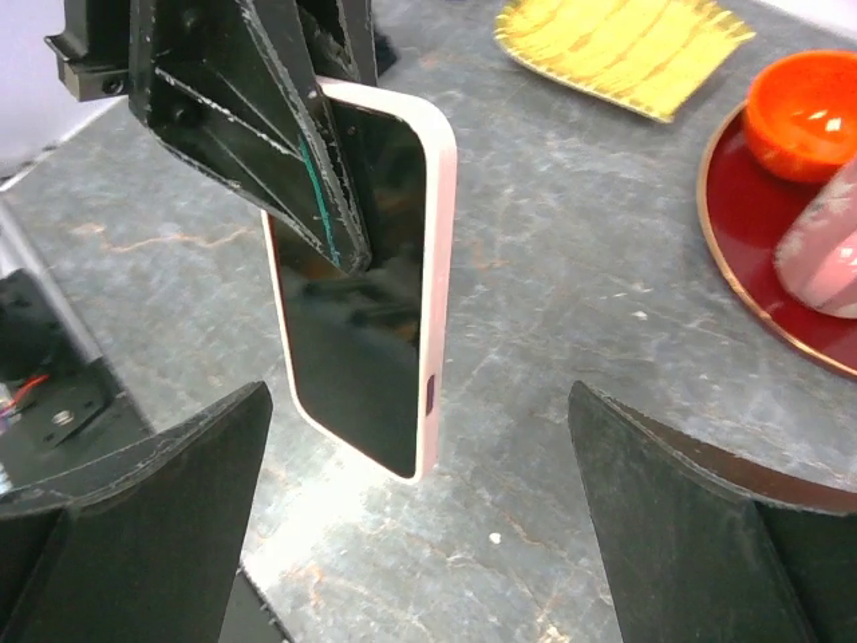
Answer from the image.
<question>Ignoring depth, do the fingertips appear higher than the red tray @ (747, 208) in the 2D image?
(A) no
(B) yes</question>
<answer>(A) no</answer>
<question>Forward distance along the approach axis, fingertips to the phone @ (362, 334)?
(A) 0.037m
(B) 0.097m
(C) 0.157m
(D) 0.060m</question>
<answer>(A) 0.037m</answer>
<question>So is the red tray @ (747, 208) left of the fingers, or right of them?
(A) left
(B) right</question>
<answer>(B) right</answer>
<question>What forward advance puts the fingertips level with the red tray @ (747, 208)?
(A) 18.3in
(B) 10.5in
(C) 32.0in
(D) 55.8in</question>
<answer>(B) 10.5in</answer>
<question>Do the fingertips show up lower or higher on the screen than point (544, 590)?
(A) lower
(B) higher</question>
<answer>(B) higher</answer>
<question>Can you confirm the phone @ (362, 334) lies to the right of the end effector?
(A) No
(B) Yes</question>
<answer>(A) No</answer>
